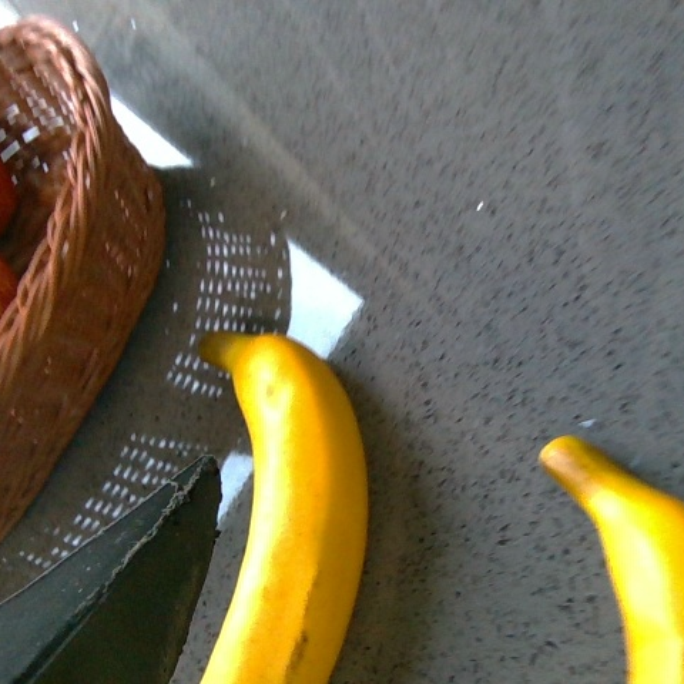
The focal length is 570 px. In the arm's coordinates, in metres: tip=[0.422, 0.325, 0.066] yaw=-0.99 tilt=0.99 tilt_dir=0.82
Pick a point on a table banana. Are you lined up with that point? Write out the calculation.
Table banana: pixel (292, 599)
Spot straight below the gripper: (537, 539)
Gap right in the picture ≈ -0.074 m
Gap up in the picture ≈ -0.021 m
Picture right, in the arm's axes = (cos(yaw), sin(yaw)) = (cos(-0.99), sin(-0.99)) = (0.549, -0.836)
Picture up, in the arm's axes = (-sin(yaw), cos(yaw)) = (0.836, 0.549)
Move = gap right × picture right + gap up × picture up = -0.074 × (0.549, -0.836) + (-0.021) × (0.836, 0.549) = (-0.058, 0.050) m
New position = tip + move = (0.422, 0.325) + (-0.058, 0.050) = (0.364, 0.375) m
Length of the move = √((-0.058)² + 0.050²) = 0.077 m
Lined up (within 0.02 m)? 0.077 ≥ 0.02, so no
